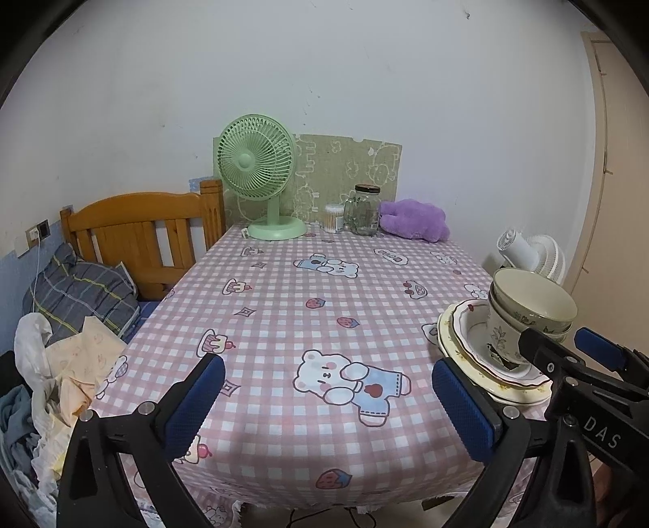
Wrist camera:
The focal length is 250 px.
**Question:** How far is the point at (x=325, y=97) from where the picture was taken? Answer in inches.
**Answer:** 23.3 in

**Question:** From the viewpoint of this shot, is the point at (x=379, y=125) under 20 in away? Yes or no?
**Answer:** no

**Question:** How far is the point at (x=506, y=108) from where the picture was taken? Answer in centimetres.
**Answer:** 56.0 cm

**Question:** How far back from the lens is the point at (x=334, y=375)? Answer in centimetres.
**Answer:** 27.9 cm

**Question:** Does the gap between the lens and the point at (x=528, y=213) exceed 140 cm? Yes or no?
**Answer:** no

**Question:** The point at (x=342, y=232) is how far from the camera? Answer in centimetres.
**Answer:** 71.3 cm

